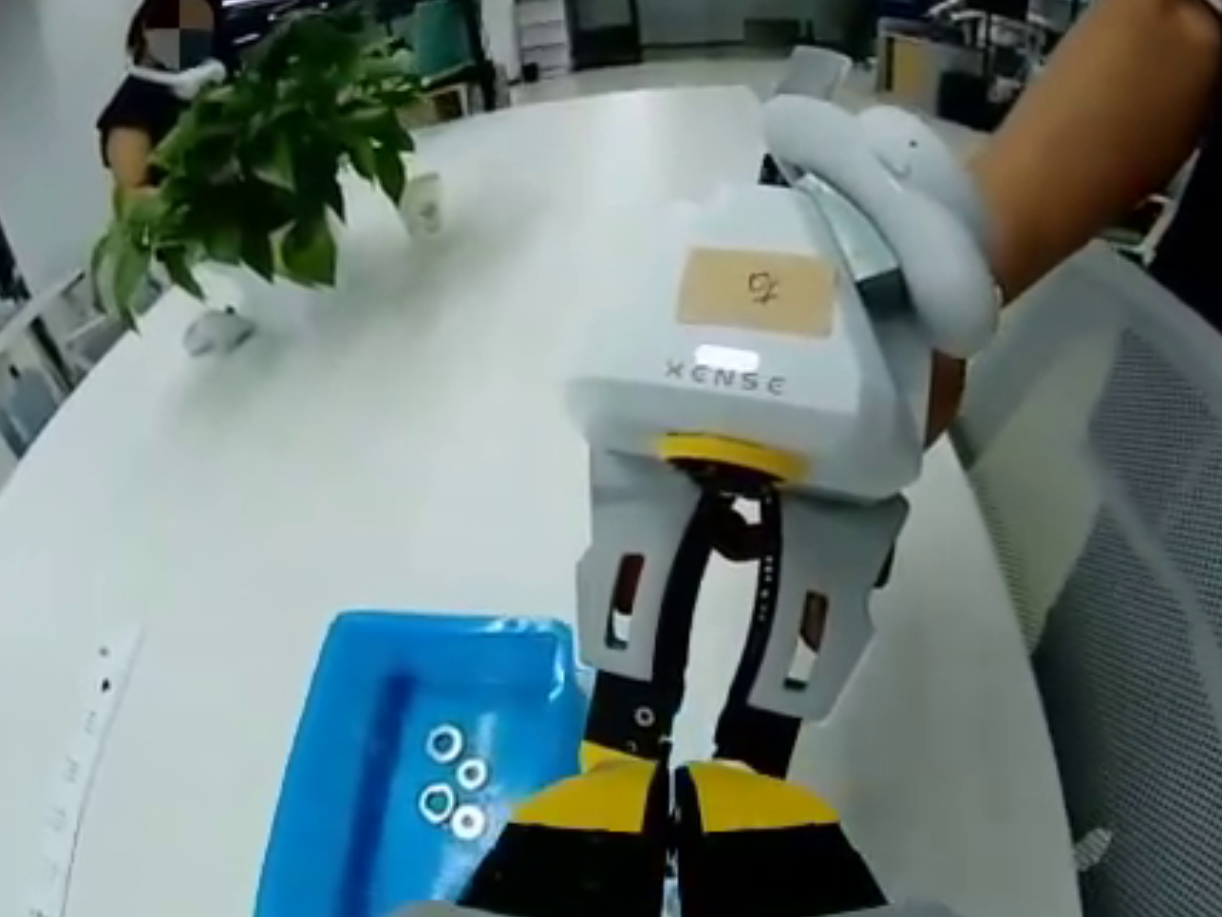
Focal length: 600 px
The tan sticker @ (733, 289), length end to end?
2.4 cm
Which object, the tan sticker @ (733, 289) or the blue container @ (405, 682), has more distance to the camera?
The blue container
